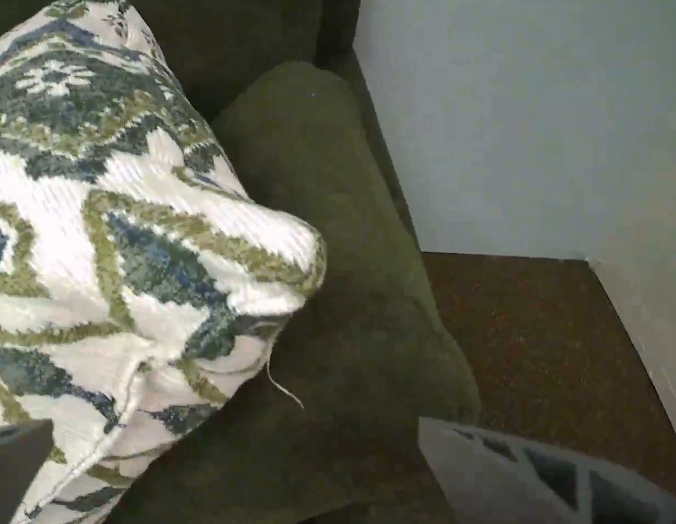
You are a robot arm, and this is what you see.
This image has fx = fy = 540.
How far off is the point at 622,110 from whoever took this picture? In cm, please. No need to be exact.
131 centimetres, roughly.
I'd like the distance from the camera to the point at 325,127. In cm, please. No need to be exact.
I'd estimate 50 centimetres.
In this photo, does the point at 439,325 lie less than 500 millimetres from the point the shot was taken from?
yep
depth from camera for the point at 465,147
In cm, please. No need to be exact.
134 centimetres from the camera.
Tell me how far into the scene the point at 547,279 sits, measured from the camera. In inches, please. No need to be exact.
It's roughly 62 inches from the lens.
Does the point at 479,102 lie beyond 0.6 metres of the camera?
yep
